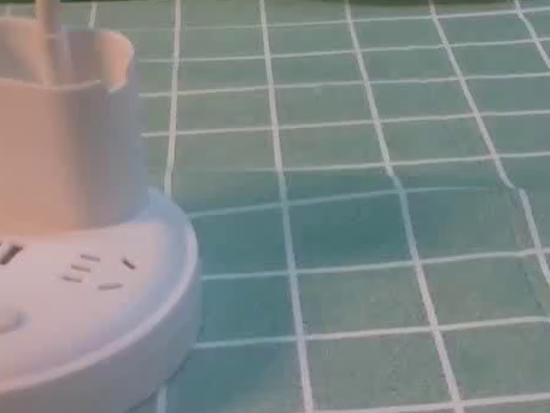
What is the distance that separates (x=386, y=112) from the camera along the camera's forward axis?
52.4 centimetres

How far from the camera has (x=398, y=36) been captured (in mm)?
592

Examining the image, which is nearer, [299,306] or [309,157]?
[299,306]

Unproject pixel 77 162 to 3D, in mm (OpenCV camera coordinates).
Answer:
(-67, -15, 381)

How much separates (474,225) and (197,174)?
0.409 feet

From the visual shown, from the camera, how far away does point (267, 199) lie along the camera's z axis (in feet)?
1.52

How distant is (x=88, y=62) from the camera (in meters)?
0.39

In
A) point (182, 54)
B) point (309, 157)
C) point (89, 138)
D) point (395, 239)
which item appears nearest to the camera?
point (89, 138)

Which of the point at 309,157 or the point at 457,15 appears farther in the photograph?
the point at 457,15

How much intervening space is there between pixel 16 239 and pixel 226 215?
0.311ft

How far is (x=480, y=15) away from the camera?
61.2 cm

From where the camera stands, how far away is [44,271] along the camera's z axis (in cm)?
37.4

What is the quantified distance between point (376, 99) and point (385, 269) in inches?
5.48

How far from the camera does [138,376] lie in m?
0.36

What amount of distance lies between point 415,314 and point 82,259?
120 mm

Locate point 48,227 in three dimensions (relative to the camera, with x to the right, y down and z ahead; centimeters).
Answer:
(-8.0, 0.8, 39.6)

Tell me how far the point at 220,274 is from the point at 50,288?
76 mm

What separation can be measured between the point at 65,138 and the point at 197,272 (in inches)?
2.49

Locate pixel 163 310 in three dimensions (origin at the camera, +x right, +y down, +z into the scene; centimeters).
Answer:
(-3.6, 3.4, 36.1)

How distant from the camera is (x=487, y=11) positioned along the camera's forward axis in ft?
2.02

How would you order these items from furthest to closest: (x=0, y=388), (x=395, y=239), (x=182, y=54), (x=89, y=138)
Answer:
(x=182, y=54), (x=395, y=239), (x=89, y=138), (x=0, y=388)

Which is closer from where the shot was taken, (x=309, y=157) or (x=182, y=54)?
(x=309, y=157)

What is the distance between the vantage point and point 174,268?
0.38 metres
